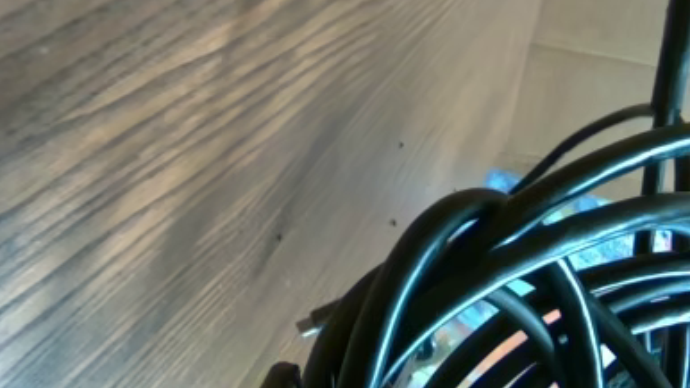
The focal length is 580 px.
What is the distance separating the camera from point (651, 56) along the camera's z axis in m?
0.738

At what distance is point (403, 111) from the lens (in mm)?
359

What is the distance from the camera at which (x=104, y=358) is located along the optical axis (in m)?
0.170

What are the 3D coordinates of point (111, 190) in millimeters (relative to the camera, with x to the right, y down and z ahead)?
(-60, -1, 149)

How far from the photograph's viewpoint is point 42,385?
0.150m

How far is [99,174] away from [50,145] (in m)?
0.017

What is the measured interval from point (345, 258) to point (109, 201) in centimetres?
21.1

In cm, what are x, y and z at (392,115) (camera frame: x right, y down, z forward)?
(2.8, -4.6, 34.2)

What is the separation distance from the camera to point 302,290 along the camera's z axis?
0.303m

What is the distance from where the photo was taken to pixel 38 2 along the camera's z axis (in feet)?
0.372

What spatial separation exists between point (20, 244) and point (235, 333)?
12.8 centimetres

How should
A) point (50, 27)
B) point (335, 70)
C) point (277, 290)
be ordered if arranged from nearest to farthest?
point (50, 27)
point (335, 70)
point (277, 290)

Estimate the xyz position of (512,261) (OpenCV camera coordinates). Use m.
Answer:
(0.026, 0.011, 0.092)

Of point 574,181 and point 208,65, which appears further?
point 208,65

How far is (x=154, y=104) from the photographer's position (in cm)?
15.4

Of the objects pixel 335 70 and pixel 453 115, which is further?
pixel 453 115

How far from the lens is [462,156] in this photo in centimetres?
59.1

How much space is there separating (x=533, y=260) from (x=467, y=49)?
39.3cm

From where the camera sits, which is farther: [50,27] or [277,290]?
[277,290]

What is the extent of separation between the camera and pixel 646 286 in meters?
0.110

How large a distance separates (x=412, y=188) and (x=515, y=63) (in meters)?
0.366

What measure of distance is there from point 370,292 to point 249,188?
5.24 inches

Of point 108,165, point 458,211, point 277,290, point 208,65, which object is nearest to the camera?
point 458,211
